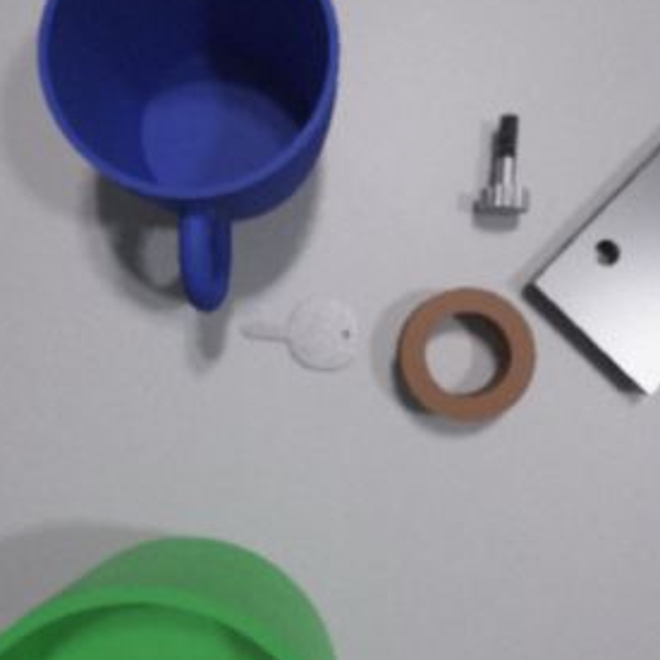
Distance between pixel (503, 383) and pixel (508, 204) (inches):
2.7
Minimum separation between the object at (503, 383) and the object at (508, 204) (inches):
1.3
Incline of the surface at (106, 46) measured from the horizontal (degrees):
85
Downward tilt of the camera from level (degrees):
89
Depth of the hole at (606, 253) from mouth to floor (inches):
0.4
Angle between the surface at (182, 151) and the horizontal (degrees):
0
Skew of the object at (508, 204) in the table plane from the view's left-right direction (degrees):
86
